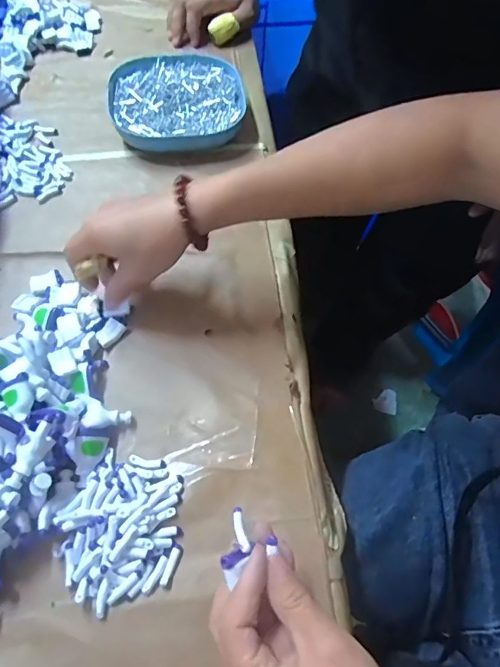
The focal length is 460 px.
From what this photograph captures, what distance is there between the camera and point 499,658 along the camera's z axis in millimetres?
319

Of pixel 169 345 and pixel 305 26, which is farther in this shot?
pixel 305 26

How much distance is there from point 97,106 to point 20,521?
45.7 centimetres

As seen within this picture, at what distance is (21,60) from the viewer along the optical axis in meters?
0.573

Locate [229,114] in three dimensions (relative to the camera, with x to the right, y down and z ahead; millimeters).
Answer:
(-22, -243, 505)

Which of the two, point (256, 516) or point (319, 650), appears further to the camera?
point (256, 516)

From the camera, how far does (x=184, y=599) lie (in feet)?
0.934

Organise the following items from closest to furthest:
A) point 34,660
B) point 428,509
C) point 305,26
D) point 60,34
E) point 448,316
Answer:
point 34,660
point 428,509
point 60,34
point 305,26
point 448,316

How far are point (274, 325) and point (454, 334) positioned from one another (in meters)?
0.841

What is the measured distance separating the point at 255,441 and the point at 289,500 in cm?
4.7

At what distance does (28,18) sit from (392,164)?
57.9 centimetres

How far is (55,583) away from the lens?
0.292m

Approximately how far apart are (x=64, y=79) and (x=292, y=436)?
1.728 ft

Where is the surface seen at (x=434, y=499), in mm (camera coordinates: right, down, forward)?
(153, 137, 376)

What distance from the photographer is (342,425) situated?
1.147 meters

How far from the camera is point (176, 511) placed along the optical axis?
1.023ft

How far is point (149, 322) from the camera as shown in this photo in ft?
1.273

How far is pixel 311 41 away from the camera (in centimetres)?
64.1

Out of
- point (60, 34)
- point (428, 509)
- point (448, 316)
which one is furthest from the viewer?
point (448, 316)

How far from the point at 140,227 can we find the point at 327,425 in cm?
91.9

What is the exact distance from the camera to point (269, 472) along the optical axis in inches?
12.74

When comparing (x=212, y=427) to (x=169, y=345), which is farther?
(x=169, y=345)

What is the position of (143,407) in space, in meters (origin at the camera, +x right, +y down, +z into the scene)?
(-0.082, 0.057, 0.351)
